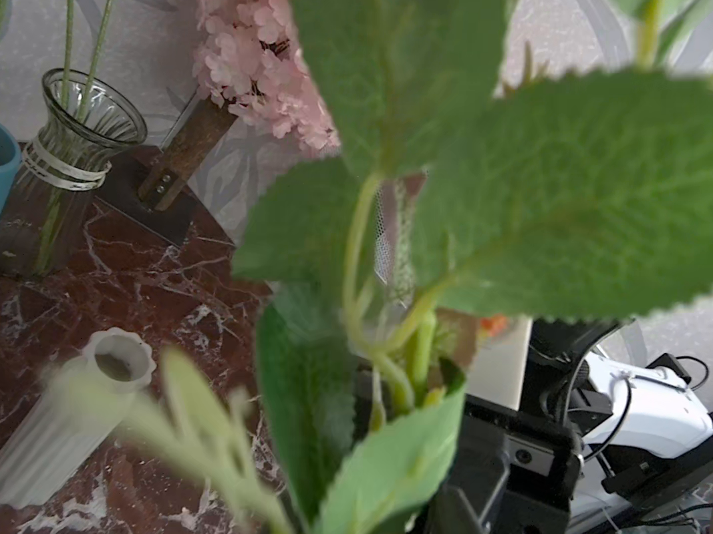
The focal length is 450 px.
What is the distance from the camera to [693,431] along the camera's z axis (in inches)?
15.05

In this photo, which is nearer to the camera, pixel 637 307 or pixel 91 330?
pixel 637 307

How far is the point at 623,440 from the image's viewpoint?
0.361 meters

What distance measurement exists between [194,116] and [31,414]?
0.460 meters

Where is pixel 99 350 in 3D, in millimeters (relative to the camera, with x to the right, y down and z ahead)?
(-194, 58, 348)

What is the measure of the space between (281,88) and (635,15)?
56.6 cm

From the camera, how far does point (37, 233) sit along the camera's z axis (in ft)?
1.627

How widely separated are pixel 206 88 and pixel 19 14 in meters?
0.221

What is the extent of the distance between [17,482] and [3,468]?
0.055 ft

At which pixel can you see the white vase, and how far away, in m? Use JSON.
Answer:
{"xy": [72, 421], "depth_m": 0.343}

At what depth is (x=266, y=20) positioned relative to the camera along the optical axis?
523mm

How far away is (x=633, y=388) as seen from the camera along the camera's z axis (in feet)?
1.166

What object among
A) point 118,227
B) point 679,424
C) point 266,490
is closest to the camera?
point 679,424

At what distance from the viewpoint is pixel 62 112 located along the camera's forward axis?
1.356ft

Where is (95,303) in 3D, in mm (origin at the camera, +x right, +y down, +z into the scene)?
(-329, 42, 581)

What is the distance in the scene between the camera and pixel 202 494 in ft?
1.722

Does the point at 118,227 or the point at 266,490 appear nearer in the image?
the point at 266,490

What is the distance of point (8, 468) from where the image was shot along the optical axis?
37.9cm
